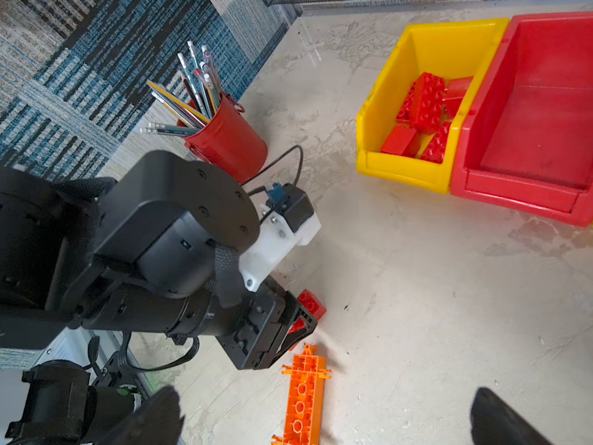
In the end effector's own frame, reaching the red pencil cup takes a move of sixteen centimetres to the left, one centimetre up and forty-two centimetres forward.
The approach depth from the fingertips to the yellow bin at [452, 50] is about thirty-seven centimetres.
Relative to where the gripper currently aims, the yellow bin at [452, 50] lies fifteen centimetres to the right and twelve centimetres up.
